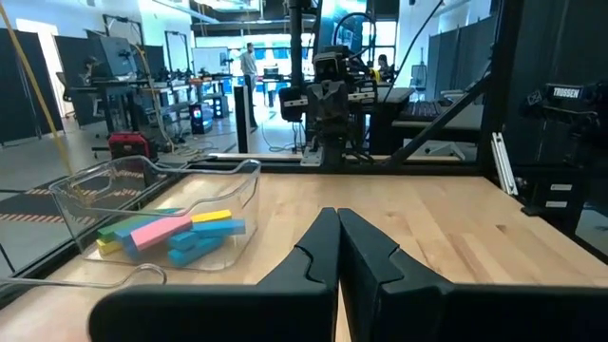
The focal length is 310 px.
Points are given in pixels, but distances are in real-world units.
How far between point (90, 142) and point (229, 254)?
5.174 metres

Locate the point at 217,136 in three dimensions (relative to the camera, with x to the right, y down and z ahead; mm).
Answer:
(-1454, -617, 5013)

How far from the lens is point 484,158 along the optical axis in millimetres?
725

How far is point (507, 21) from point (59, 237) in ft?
9.156

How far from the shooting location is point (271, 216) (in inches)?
21.77

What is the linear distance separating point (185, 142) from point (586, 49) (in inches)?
179.94

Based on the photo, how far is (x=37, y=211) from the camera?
2572 mm

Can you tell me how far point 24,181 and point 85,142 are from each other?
1516mm

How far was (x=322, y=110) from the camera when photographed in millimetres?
540

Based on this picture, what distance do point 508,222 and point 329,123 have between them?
0.410 metres

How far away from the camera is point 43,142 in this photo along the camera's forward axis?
4822 mm

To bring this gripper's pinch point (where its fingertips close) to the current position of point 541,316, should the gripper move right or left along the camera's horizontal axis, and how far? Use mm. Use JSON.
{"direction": "right", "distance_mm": 17}

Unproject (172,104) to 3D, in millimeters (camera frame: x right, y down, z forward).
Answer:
(-1999, -1034, 4577)

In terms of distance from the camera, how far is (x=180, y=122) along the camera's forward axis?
191.08 inches

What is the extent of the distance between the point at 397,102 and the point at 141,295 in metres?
1.129

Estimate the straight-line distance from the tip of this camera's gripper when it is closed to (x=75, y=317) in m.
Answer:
0.363

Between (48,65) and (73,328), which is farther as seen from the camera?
(48,65)

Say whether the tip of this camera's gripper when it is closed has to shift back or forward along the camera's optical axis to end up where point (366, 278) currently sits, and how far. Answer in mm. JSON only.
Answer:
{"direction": "back", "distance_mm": 42}

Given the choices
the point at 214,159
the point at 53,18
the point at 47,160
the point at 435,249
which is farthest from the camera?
the point at 53,18

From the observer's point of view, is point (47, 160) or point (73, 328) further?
point (47, 160)

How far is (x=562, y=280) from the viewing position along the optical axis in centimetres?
37.0

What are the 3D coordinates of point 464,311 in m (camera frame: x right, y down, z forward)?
(0.018, 0.016, 0.035)

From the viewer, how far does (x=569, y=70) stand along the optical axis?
2.094 m

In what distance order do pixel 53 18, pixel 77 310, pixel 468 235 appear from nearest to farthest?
pixel 77 310 → pixel 468 235 → pixel 53 18

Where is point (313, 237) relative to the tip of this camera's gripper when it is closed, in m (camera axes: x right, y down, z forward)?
(-0.008, -0.002, -0.029)

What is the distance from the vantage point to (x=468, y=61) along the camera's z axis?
374.0 cm

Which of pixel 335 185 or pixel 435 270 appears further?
pixel 335 185
